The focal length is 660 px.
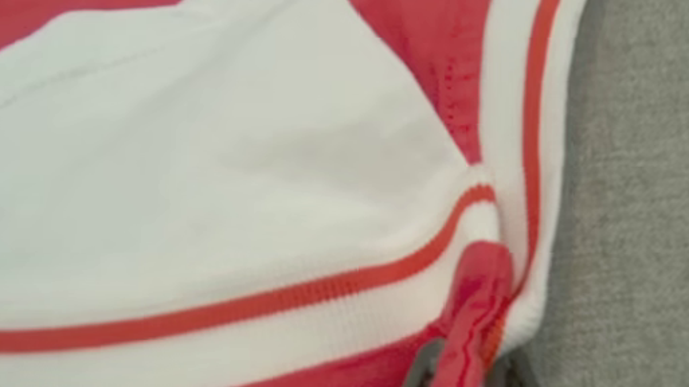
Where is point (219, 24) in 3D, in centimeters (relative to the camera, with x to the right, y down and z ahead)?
(-2.8, -3.8, 16.7)

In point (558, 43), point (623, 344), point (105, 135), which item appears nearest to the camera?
point (623, 344)

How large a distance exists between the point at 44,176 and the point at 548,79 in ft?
0.32

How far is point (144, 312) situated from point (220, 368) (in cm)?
1.7

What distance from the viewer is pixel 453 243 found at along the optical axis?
0.10 metres

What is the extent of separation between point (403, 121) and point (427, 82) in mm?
16

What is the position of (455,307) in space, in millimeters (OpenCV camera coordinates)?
(16, 16, 91)

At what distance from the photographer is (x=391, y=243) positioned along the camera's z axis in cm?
10.5

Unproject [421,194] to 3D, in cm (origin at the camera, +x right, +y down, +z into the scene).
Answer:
(1.3, 0.0, 11.1)

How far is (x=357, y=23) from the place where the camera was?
0.13m

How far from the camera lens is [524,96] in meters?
0.12

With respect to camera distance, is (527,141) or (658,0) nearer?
(527,141)

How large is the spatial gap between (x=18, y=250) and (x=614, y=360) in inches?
4.13

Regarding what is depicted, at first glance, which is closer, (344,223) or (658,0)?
(344,223)

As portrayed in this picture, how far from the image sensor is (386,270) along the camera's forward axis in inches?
4.03

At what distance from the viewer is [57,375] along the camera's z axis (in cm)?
10.6

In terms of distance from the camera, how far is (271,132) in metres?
0.12

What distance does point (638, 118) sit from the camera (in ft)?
0.40

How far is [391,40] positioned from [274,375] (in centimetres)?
7.2

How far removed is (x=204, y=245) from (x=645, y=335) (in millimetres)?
72

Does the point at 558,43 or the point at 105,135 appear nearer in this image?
the point at 558,43

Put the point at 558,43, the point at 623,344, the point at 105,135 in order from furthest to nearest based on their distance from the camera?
the point at 105,135 → the point at 558,43 → the point at 623,344

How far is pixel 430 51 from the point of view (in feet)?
0.43
